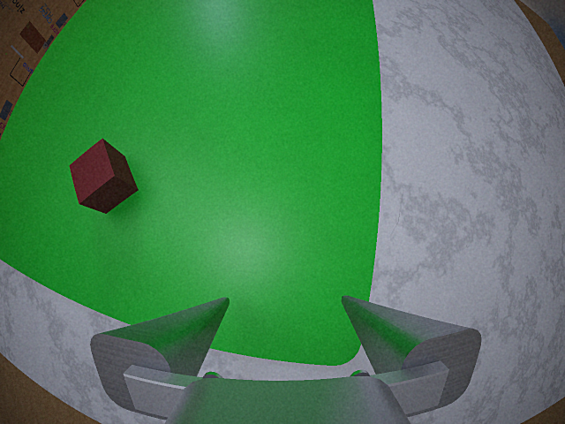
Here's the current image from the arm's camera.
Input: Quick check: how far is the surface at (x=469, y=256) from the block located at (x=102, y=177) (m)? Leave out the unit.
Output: 0.256
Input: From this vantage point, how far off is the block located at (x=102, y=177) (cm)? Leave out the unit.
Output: 12.5
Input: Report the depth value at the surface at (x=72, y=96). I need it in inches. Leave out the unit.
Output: 6.7
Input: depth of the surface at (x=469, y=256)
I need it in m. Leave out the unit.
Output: 0.158
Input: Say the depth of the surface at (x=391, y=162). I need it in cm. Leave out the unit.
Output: 16.9
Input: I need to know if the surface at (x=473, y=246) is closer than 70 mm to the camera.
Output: no
